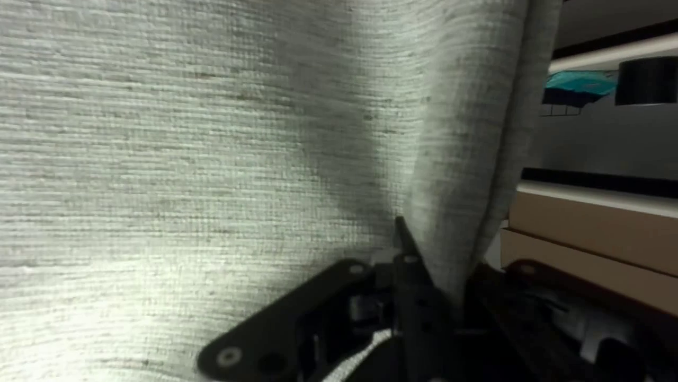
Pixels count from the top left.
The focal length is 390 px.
Q: what is distance of pixel (x=438, y=289) to the camera
A: around 0.104 m
Q: what is distance of pixel (x=181, y=354) to the camera
A: around 0.171 m
Q: what is distance of pixel (x=421, y=296) to the camera
A: around 0.100 m
Q: what is distance of pixel (x=581, y=342) to the camera
A: around 0.104 m
Q: what is distance of pixel (x=518, y=293) to the camera
A: around 0.102 m
Q: what is distance of pixel (x=531, y=313) to the camera
A: around 0.094 m
